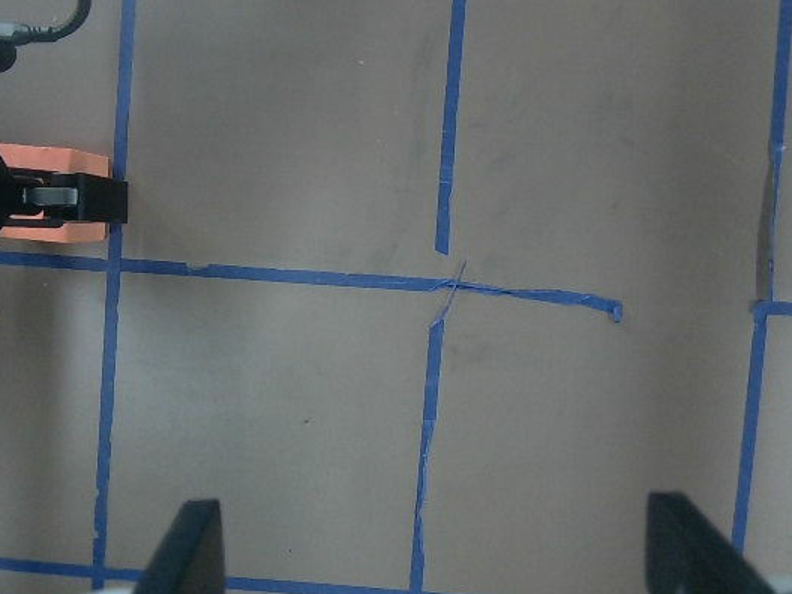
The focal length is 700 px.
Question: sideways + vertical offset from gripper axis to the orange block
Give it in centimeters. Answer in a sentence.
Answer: In the plane at right angles to the fingers, the tool must move to align with the orange block by 25.0cm to the left and 9.7cm up.

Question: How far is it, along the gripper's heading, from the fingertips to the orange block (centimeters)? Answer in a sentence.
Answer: The along-axis distance from the fingertips to the orange block works out to 30.6cm.

